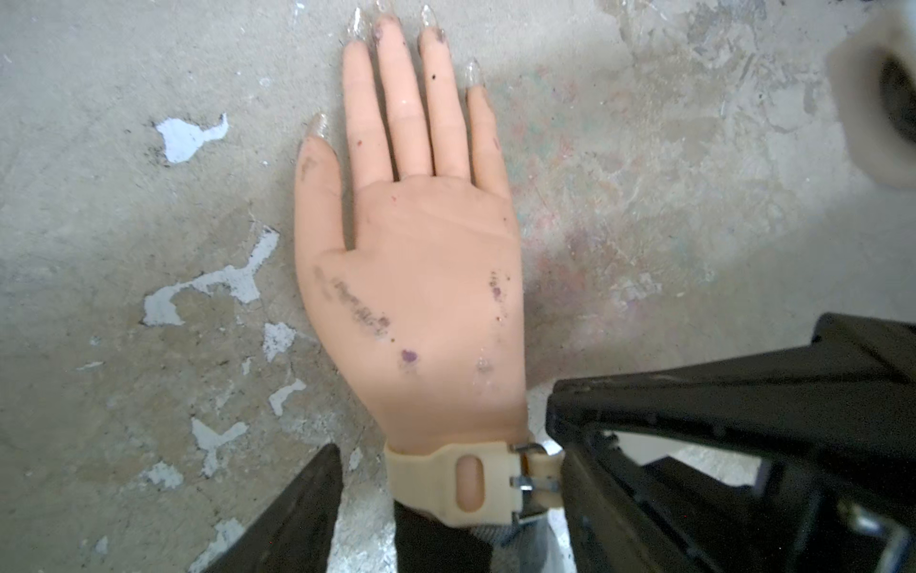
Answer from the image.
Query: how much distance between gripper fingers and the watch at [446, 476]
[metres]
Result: The watch at [446, 476] lies roughly 0.005 metres from the fingertips.
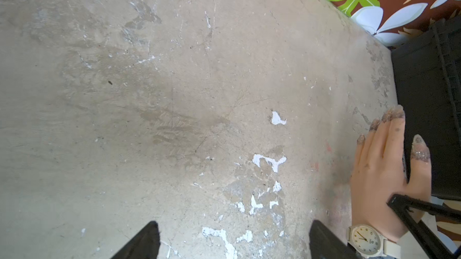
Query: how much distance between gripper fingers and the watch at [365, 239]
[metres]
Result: The watch at [365, 239] lies roughly 0.202 metres from the fingertips.
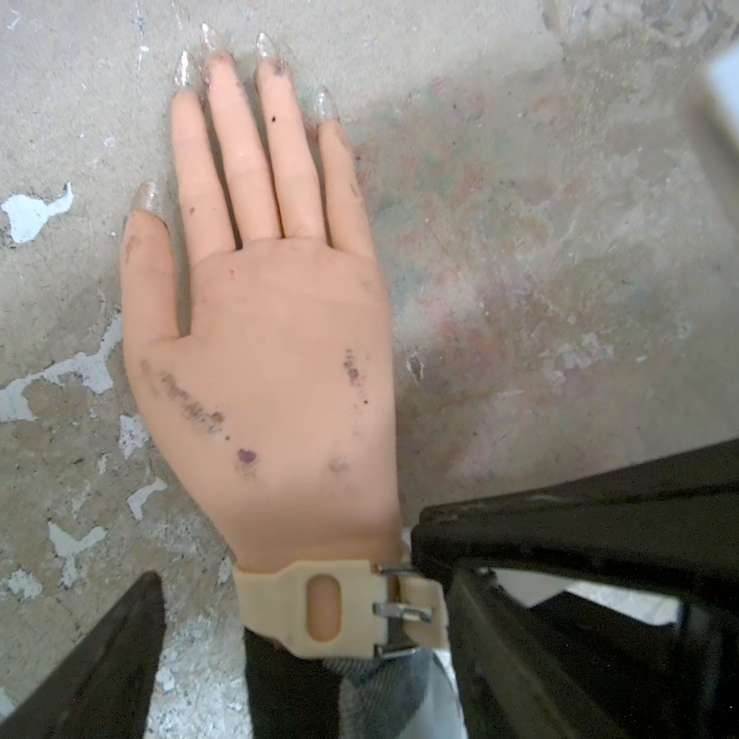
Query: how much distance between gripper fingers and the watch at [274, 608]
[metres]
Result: The watch at [274, 608] lies roughly 0.017 metres from the fingertips.
